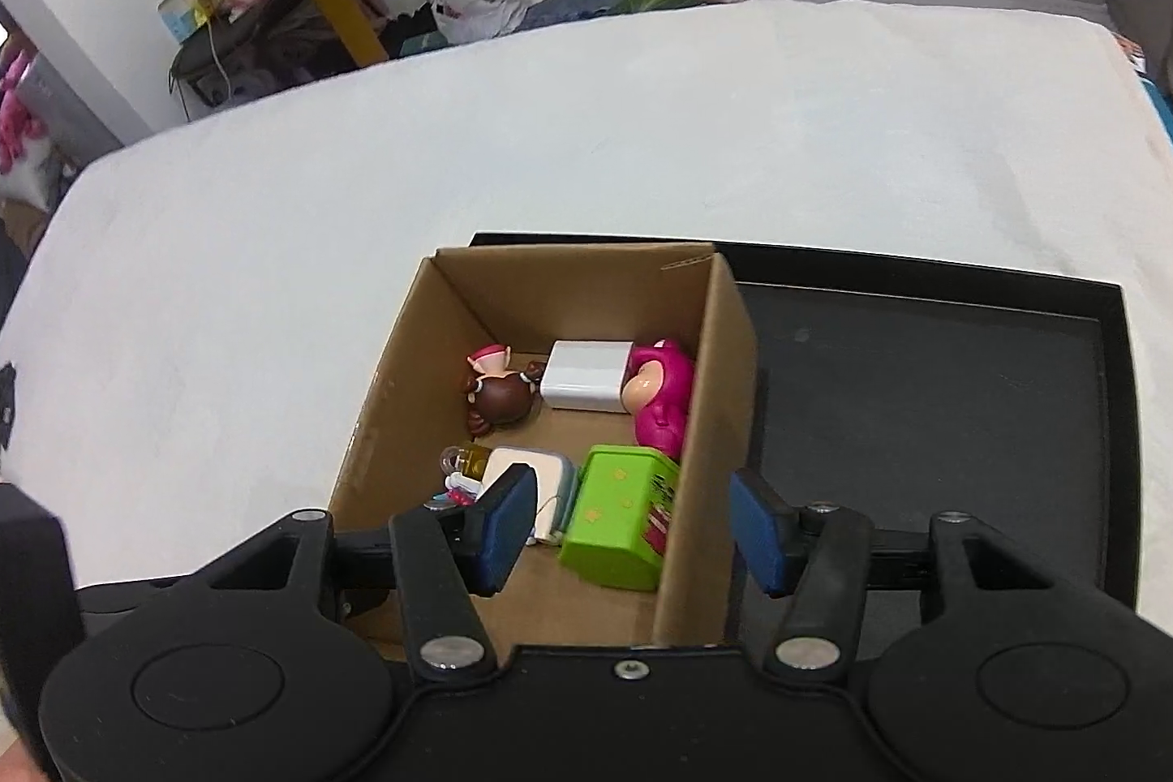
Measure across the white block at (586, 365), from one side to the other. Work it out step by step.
Physical size ≈ 3.6 cm
Edges: (583, 410), (588, 341)
Size in pixels = √((588 − 583)² + (410 − 341)²) = 69 px
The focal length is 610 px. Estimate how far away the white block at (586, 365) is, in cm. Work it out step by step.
Depth = focal length × physical size / size in pixels = 610 × 3.6 / 69 = 31.8 cm
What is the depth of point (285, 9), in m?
1.137
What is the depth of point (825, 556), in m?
0.078
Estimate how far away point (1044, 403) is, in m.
0.264
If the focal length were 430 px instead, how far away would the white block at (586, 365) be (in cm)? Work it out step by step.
Depth = focal length × physical size / size in pixels = 430 × 3.6 / 69 = 22.4 cm
